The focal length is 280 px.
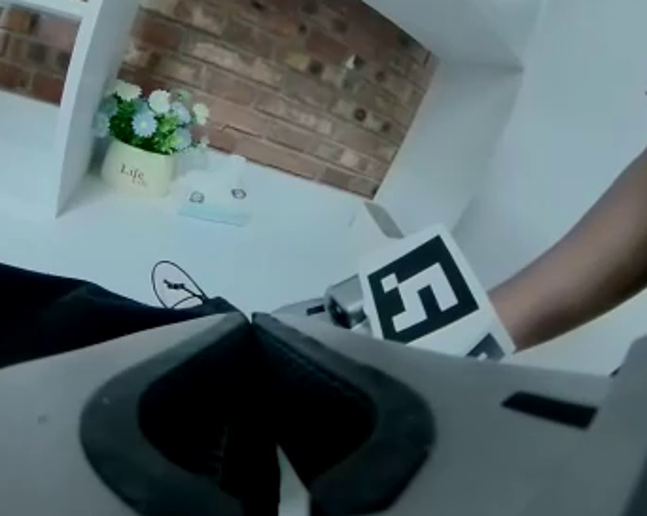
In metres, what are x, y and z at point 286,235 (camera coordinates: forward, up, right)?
(0.553, 0.042, -0.070)

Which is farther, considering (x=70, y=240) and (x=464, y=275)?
(x=70, y=240)

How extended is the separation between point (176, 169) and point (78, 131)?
195 mm

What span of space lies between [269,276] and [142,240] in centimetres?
18.8

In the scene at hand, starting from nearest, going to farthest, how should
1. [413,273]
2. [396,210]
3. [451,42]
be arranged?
1. [413,273]
2. [451,42]
3. [396,210]

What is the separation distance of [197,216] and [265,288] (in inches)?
6.46

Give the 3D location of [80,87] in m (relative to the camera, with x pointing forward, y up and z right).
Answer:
(0.191, 0.168, -0.252)

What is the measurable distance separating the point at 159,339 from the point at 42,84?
643 mm

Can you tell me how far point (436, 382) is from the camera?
0.074 m

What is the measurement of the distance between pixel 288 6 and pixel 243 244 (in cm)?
51.3

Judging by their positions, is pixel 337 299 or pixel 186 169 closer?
pixel 337 299

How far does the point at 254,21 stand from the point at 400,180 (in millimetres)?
530

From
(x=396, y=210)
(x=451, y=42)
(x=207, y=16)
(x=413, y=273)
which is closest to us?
(x=413, y=273)

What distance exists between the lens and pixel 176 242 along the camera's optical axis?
1.200ft

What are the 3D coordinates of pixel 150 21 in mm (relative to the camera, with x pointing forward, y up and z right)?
(348, 442, -315)

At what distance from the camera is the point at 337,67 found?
591 mm

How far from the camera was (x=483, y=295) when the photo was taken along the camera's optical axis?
133 mm

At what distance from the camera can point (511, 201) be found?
551mm

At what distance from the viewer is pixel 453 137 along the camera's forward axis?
2.068 feet

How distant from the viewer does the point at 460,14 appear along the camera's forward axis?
14.89 inches

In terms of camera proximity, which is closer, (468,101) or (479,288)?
(479,288)

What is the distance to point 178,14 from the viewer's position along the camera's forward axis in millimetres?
364

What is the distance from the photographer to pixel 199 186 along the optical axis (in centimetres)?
41.8
